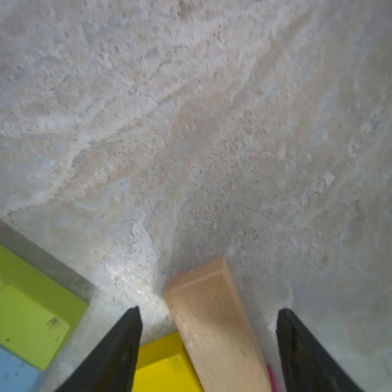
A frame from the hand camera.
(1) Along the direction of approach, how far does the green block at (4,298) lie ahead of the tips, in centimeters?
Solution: Measured along the approach axis, the fingertips are short of the green block at (4,298) by 0.8 cm.
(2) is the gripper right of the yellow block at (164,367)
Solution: yep
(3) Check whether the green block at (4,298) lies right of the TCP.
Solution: nope
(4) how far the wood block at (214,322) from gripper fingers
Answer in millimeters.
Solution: Right now, the wood block at (214,322) is 5 mm from the gripper tips.
